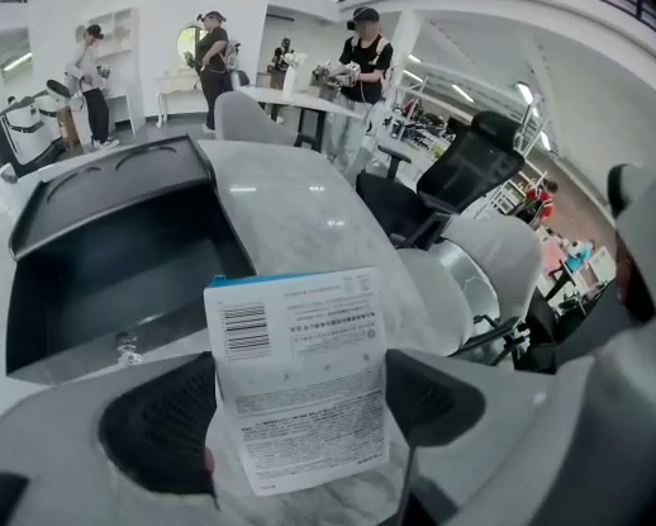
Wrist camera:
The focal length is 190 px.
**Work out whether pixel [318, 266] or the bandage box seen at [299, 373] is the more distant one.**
Pixel [318, 266].

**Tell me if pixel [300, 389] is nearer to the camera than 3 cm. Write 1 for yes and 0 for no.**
0

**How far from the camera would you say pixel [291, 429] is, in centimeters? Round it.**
~7 cm.

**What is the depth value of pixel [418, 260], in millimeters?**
~802 mm.

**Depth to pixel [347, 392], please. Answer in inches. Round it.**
~3 in.

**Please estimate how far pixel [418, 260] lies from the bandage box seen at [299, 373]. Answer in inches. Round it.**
~33 in.

